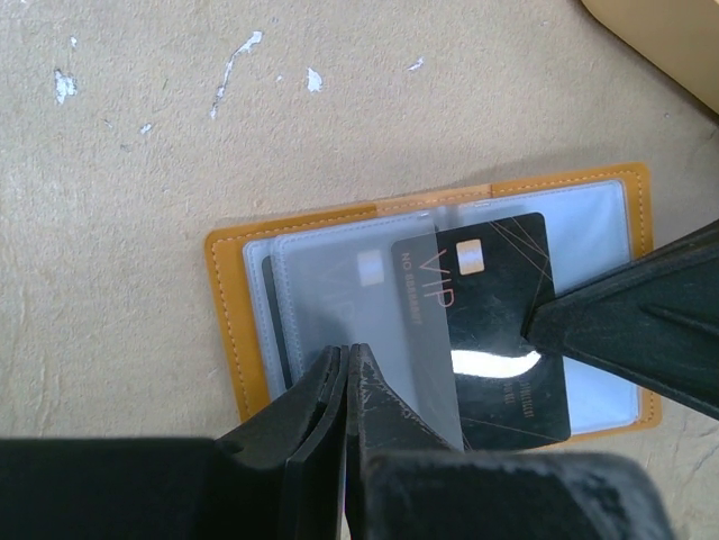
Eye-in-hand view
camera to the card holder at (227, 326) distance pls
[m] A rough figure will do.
Maybe 0.15 m.
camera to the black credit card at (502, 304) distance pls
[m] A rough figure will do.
Maybe 0.17 m.
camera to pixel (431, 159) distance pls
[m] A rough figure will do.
Maybe 0.17 m.
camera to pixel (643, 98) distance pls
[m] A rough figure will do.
Maybe 0.20 m.
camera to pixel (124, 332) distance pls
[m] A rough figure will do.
Maybe 0.15 m.
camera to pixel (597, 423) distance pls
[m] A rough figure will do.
Maybe 0.18 m.
